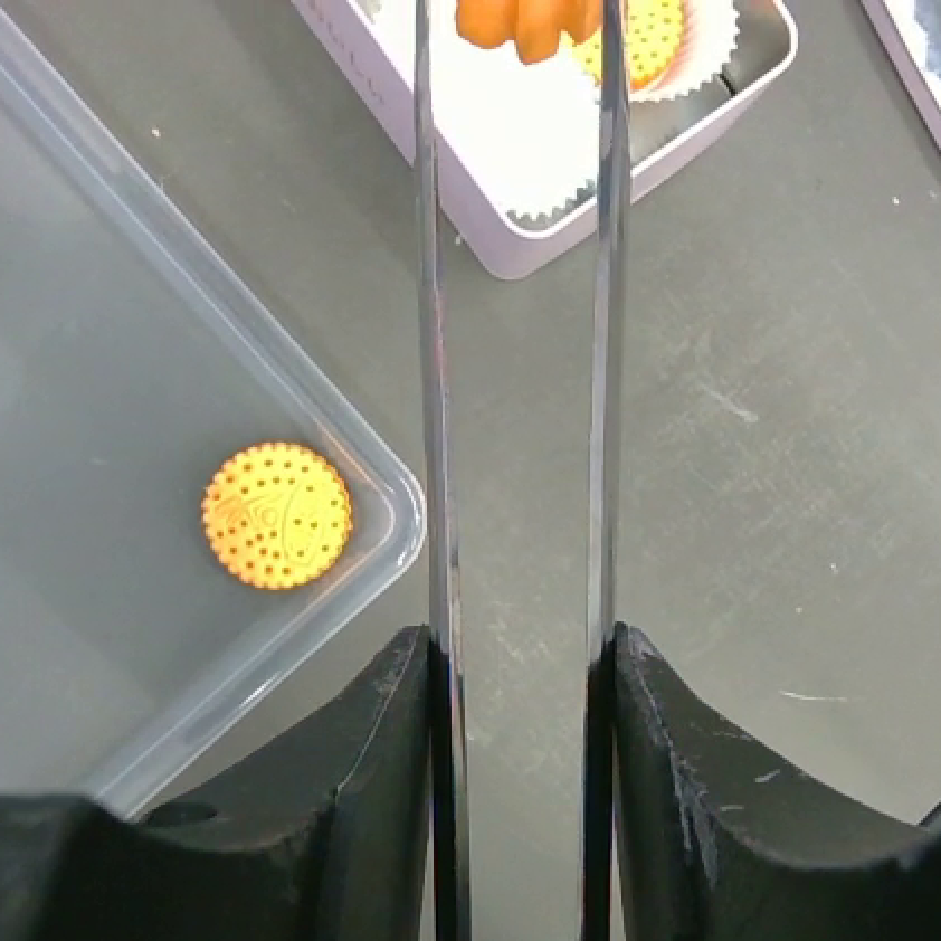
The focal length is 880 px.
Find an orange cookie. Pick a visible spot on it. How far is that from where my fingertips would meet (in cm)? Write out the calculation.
Where the fingertips would meet: pixel (522, 650), depth: about 14.9 cm
Orange cookie: pixel (273, 504), depth: about 28.8 cm
Ahead = object depth - fingertip depth = 28.8 - 14.9 = 13.9 cm
Right of the fingertips: about -8.1 cm
Down from the fingertips: about -3.0 cm
Total distance = sqrt(ahead^2 + right^2 + down^2) = sqrt(13.9^2 + (-8.1)^2 + (-3.0)^2) = 16.4 cm
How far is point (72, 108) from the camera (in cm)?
28.3
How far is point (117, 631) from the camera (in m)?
0.292
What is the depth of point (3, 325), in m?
0.283
